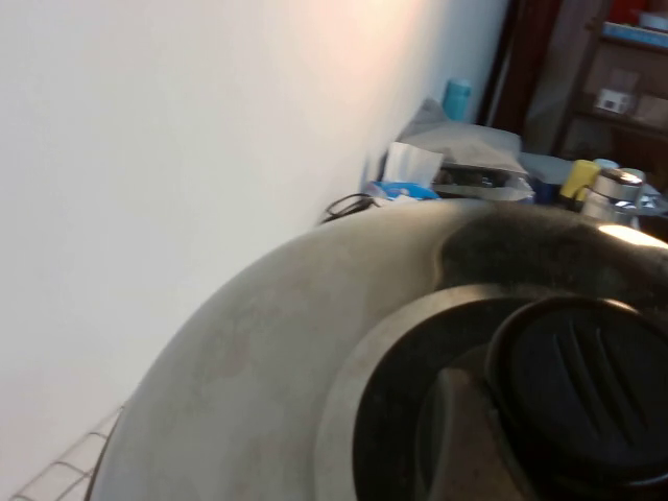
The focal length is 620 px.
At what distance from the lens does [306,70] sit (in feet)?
2.90

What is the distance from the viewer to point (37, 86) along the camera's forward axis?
0.46 meters

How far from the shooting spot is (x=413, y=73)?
1.41 metres

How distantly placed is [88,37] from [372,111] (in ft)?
2.55

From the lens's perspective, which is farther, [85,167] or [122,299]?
[122,299]

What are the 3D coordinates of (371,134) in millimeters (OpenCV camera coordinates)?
(70, -238, 1253)

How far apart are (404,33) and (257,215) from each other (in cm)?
59.4

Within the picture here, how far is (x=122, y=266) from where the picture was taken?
2.060 feet

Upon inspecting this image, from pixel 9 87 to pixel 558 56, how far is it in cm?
228.0

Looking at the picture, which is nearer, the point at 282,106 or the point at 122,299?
the point at 122,299

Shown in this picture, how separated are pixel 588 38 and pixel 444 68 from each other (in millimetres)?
923

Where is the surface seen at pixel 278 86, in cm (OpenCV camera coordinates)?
(-7.6, -21.8, 81.9)

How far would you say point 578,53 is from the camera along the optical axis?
2318 millimetres

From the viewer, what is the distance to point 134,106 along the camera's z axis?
1.868 ft

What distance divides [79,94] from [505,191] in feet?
3.42

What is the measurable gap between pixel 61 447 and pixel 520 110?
2.21 m

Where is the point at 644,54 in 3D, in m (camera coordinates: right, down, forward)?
(1.102, -0.709, 2.253)

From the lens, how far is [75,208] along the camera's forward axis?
541 millimetres

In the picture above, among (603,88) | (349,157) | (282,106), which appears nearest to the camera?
(282,106)

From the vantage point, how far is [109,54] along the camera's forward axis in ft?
1.71

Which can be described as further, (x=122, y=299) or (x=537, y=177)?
(x=537, y=177)

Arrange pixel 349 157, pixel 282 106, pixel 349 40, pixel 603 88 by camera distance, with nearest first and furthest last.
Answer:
pixel 282 106 → pixel 349 40 → pixel 349 157 → pixel 603 88

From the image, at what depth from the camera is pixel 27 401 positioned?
21.86 inches
